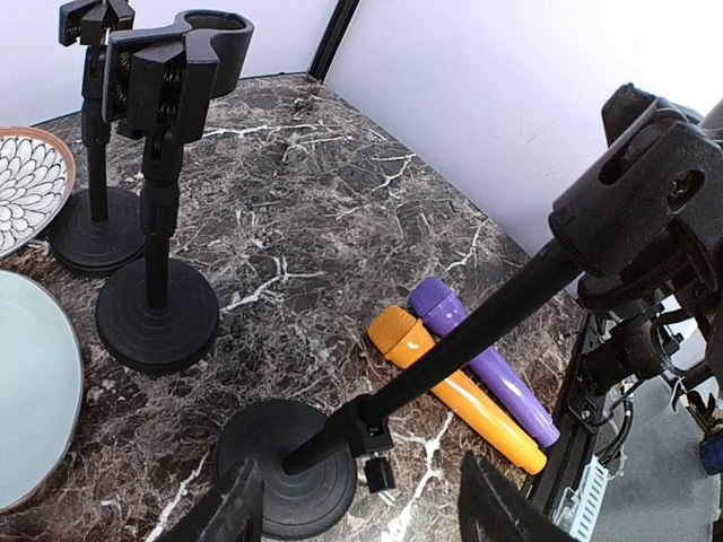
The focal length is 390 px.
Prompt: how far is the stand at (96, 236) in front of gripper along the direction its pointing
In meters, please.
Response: I'd say 0.223 m.

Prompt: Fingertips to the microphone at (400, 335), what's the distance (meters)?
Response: Roughly 0.252 m.

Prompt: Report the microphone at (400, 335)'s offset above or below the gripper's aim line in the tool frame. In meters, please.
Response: The TCP, moving up or down in gripper coordinates to center on the microphone at (400, 335), needs to go 0.103 m down.

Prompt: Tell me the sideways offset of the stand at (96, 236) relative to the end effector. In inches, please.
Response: For the stand at (96, 236): 9.3 in to the left.

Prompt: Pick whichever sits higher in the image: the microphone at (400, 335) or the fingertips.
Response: The microphone at (400, 335) is higher in the image.

